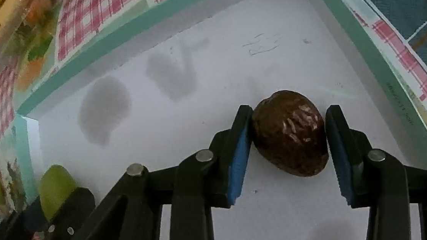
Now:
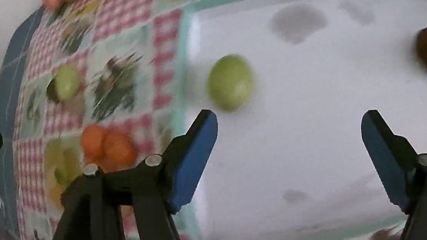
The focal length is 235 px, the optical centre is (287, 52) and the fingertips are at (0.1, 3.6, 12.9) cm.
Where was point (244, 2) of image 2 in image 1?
[58, 91]
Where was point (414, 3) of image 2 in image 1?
[272, 24]
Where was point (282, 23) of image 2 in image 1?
[89, 114]
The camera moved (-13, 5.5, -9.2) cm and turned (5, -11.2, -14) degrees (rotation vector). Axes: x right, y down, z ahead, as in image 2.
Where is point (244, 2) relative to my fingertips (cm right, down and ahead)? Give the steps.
Match in image 1: (58, 91)
Lens distortion: too large to triangulate
Estimated depth ~ 24.9 cm
Right of the camera ~ -4.7 cm
Down from the camera ~ -5.4 cm
Offset = (right, down, depth) - fingertips = (-4.7, -5.4, 24.9) - (0.1, 3.6, 12.9) = (-4.8, -9.0, 12.0) cm
Is that point where the fingertips would close? no
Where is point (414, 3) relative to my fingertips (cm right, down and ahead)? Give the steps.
Match in image 1: (272, 24)
Lens distortion: too large to triangulate
Estimated depth ~ 24.8 cm
Right of the camera ~ 15.3 cm
Down from the camera ~ -5.8 cm
Offset = (right, down, depth) - fingertips = (15.3, -5.8, 24.8) - (0.1, 3.6, 12.9) = (15.2, -9.4, 11.9) cm
Is that point where the fingertips would close? no
